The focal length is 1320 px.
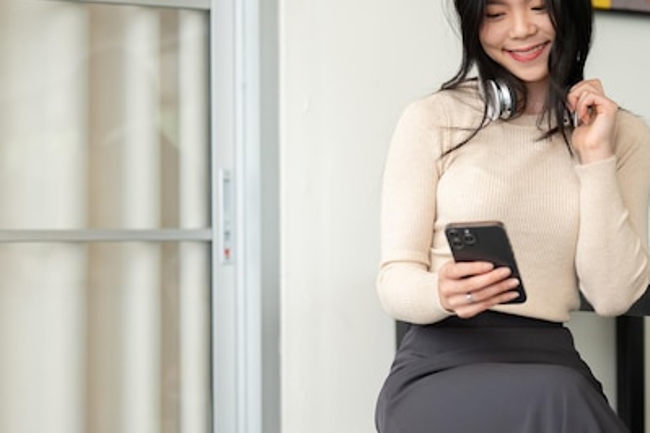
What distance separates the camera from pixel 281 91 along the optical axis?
2692 millimetres

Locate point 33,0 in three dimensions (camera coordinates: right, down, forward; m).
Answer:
(-0.57, -0.42, 2.56)

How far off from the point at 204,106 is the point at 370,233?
435mm

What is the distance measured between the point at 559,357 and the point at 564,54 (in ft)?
1.50

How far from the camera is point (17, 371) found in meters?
2.53

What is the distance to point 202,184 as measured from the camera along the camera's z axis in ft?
8.86

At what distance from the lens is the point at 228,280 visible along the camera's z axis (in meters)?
2.71

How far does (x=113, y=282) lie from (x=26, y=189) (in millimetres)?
251

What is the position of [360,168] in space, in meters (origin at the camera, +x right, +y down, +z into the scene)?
(0.07, -0.10, 2.74)

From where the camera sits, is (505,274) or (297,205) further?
(297,205)

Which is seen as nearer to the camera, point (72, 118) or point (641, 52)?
point (72, 118)

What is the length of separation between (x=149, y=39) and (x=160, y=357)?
2.11 ft

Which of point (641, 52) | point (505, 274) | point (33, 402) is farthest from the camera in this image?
point (641, 52)

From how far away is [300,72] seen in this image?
2695 millimetres

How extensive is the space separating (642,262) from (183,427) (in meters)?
1.11

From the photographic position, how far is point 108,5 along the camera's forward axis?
2.63m

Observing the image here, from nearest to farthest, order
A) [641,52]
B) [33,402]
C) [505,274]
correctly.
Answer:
[505,274] < [33,402] < [641,52]

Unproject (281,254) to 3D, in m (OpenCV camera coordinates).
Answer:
(-0.09, 0.08, 2.69)

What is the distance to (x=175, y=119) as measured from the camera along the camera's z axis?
8.80 ft

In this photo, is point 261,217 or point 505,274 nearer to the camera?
point 505,274

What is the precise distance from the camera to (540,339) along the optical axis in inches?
77.0

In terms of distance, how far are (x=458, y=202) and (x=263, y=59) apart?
84cm

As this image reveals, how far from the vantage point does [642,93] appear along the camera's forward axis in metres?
3.12
